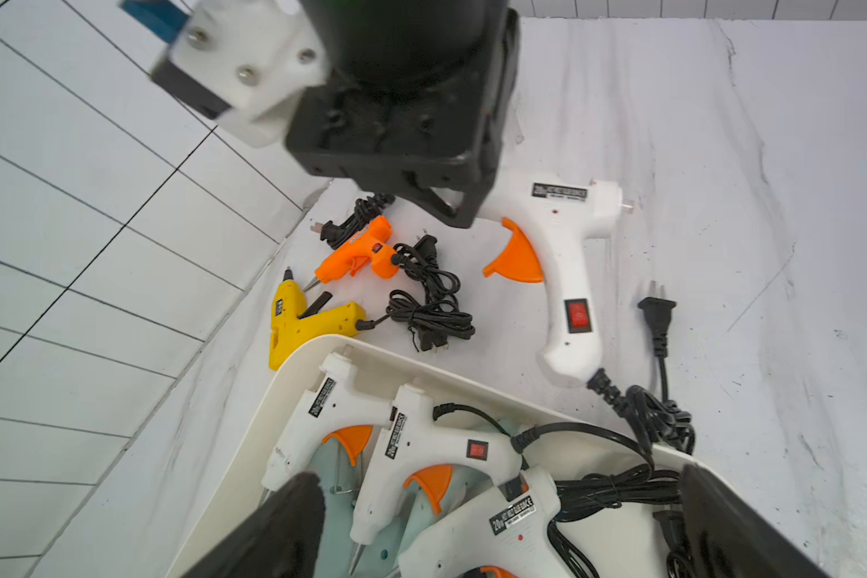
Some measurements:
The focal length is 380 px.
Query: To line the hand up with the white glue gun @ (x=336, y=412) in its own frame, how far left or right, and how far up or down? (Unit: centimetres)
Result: Move 11.6 cm to the left and 13.1 cm down.
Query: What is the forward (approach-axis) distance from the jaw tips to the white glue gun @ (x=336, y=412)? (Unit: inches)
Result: 5.8 in.
